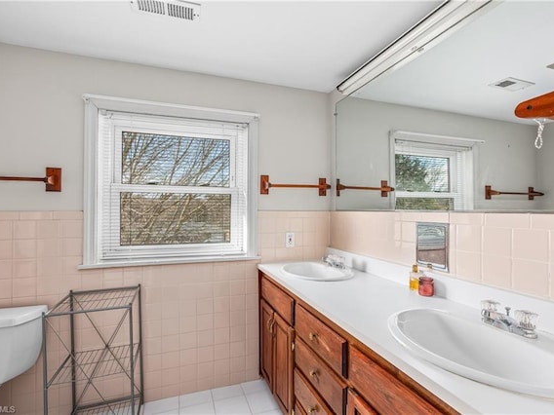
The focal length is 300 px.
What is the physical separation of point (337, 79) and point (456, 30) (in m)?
0.94

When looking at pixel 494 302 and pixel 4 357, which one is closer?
pixel 494 302

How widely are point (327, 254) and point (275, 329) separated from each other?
769 mm

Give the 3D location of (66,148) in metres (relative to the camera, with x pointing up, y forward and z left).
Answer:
(0.35, 1.81, 1.24)

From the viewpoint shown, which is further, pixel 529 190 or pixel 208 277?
pixel 208 277

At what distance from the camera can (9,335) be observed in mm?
1516

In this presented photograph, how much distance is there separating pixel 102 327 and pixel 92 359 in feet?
0.63

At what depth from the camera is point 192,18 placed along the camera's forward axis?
4.85 ft

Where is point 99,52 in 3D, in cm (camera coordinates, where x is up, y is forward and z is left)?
(92, 181, 105)

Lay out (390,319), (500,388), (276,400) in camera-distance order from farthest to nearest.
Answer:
(276,400) → (390,319) → (500,388)

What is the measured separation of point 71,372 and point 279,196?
5.53 feet

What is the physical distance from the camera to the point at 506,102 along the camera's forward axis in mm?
1102

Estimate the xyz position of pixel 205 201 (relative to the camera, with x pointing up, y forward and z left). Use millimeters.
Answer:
(45, 2155, 509)

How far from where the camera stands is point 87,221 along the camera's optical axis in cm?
183

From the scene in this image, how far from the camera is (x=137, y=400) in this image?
1911 mm

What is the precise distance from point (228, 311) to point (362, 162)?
1.39 metres

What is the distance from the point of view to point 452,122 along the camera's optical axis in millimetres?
1340

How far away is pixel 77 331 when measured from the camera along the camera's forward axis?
1816mm

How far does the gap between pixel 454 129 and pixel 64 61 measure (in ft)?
7.14

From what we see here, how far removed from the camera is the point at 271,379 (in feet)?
6.19

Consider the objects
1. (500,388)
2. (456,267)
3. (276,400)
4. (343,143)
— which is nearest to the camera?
(500,388)

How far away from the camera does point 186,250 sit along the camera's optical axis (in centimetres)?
210
